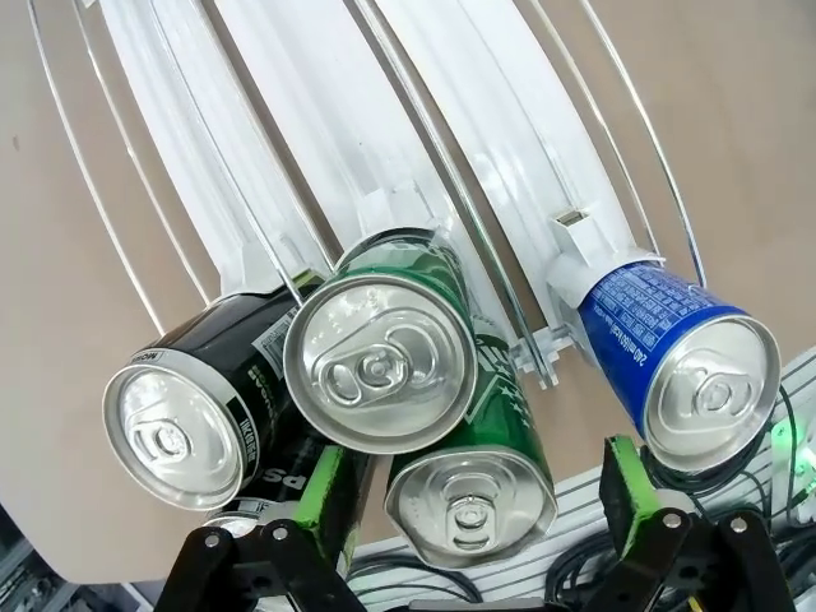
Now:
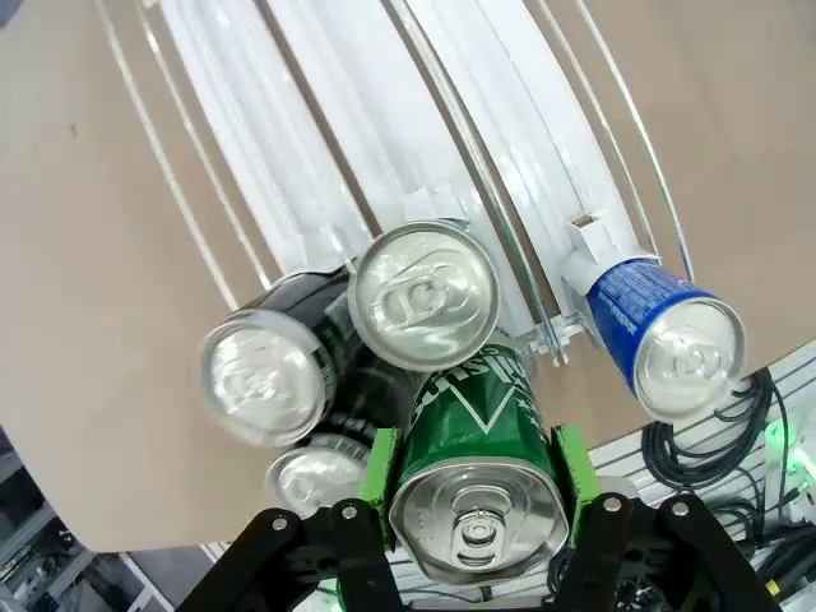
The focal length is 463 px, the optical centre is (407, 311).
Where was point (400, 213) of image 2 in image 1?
[356, 218]
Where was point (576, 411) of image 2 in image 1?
[568, 434]
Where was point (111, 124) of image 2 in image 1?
[51, 136]
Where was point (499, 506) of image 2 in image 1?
moved
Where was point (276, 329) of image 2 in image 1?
[184, 375]
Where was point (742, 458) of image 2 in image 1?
[747, 461]
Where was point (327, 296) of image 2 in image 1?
[261, 321]
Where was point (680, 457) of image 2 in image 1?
hidden
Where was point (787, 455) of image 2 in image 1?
[795, 456]
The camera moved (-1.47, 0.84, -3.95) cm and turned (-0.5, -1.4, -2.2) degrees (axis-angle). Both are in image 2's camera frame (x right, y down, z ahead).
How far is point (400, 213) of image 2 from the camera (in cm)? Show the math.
Same point in image 1: (356, 218)
Lens distortion: small
Corrected for the turn = (356, 218) rotated by (0.5, 1.4, 2.2) degrees = (371, 212)
Shift in x = 371 - 400 = -29 px
Pixels from centre = 371 - 407 = -36 px
Depth = (focal length * move right - pixels from centre * move ahead) / shift = (463 * (-1.47) - (-36) * (-3.95)) / (-29) = (-680.61 - 142.2) / (-29) = -822.81 / (-29) = 28.4 cm
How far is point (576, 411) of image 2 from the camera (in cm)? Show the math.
Same point in image 1: (568, 434)
Lens distortion: too large to triangulate
Estimated depth: about 31.6 cm
